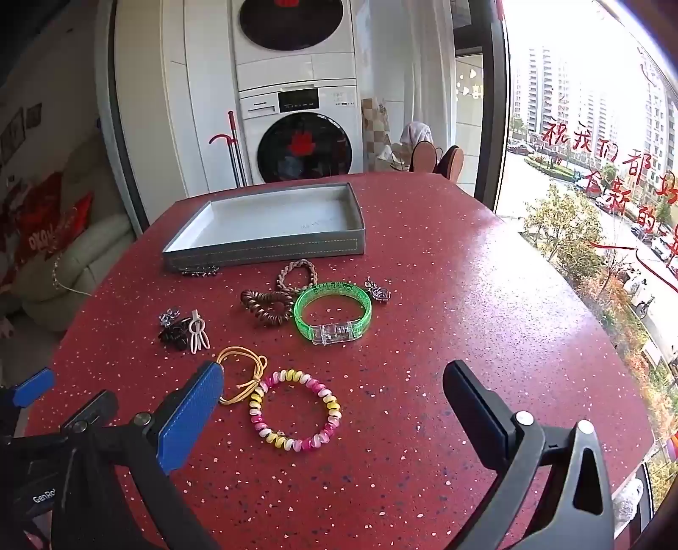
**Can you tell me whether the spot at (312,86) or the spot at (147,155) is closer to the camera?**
The spot at (147,155).

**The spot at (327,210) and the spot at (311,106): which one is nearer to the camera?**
The spot at (327,210).

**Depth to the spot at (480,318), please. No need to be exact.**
24 cm.

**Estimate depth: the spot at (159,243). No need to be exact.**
43 cm.

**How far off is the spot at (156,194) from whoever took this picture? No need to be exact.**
95 cm.

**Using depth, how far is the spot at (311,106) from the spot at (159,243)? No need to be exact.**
104 cm.

